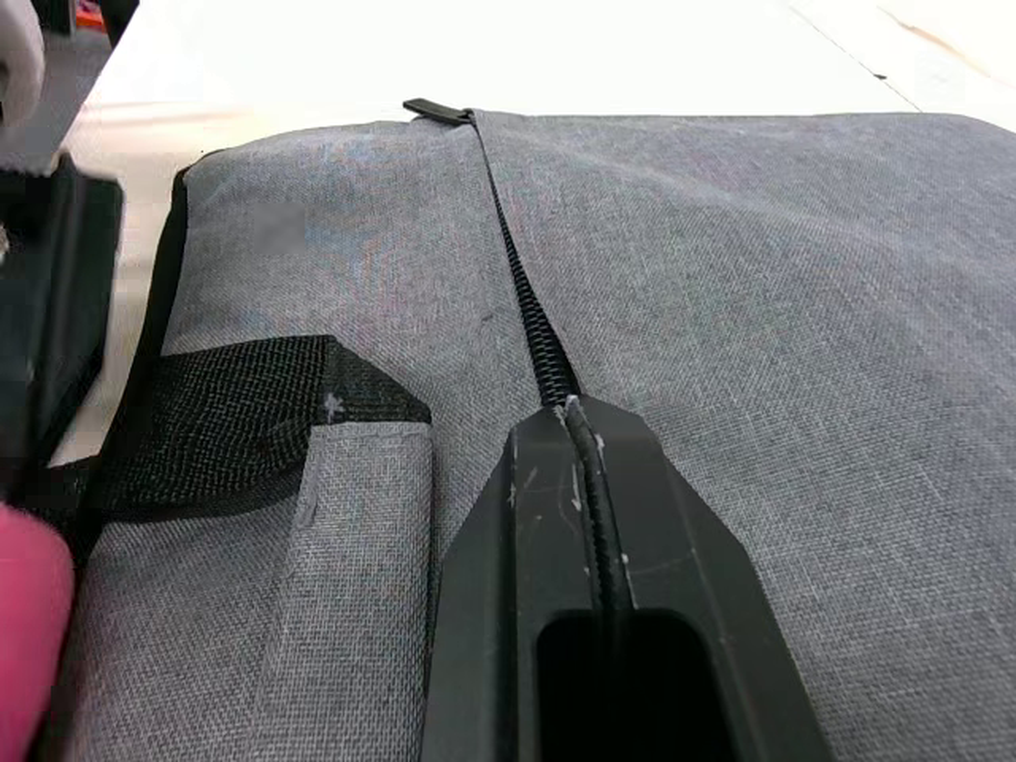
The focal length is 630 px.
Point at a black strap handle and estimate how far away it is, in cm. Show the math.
Pixel: (256, 431)
Opposite edges: (111, 450), (414, 398)
Apparent span = sqrt((414 - 111)^2 + (450 - 398)^2) = 307 px
Real span: about 5.0 cm
Distance = focal length * real span / apparent span = 630 * 5.0 / 307 = 10.3 cm
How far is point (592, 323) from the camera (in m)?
0.109
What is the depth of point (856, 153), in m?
0.162
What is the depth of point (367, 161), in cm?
15.0
